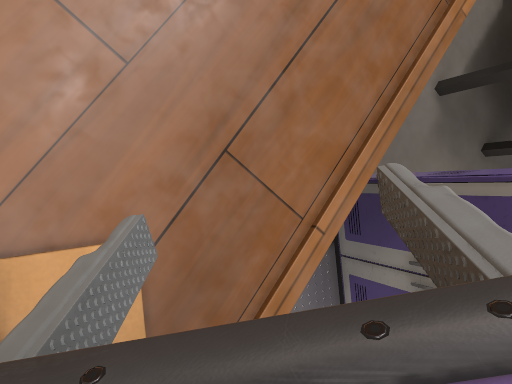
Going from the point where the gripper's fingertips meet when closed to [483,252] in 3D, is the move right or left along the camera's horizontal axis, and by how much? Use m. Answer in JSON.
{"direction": "right", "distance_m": 0.053}

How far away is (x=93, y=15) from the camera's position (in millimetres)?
391

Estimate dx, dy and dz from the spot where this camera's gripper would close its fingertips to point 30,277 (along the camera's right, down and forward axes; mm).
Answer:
(-213, 69, 176)

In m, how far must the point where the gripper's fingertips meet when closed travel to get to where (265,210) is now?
0.298

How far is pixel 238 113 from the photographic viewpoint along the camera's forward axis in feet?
1.526

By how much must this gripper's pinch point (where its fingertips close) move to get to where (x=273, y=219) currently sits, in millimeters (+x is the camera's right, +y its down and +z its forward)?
(19, 24, 303)

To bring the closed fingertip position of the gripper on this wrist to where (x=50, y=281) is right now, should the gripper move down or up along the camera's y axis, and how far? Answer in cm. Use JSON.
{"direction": "down", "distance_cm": 7.5}

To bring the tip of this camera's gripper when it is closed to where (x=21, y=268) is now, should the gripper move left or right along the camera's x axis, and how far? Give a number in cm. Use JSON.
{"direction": "left", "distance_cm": 21.9}

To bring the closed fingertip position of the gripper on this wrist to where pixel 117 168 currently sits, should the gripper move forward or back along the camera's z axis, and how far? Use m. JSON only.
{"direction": "forward", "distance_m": 0.217}

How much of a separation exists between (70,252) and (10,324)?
80 millimetres

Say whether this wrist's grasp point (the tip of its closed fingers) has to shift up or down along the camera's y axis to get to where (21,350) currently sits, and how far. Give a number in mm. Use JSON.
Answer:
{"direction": "down", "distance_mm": 31}

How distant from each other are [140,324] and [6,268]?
0.138 m

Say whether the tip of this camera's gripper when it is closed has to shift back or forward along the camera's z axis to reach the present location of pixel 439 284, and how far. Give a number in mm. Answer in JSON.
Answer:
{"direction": "back", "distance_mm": 65}

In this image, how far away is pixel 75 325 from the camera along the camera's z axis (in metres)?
0.117

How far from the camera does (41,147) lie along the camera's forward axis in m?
0.371

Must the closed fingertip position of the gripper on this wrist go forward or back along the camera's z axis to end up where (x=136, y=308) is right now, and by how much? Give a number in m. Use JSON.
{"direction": "forward", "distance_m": 0.220}

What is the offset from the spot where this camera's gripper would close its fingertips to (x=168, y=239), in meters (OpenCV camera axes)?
(-0.099, 0.042, 0.243)

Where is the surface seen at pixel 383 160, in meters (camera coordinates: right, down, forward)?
(0.544, -0.134, 1.654)

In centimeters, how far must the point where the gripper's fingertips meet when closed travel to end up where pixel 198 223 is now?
26.9
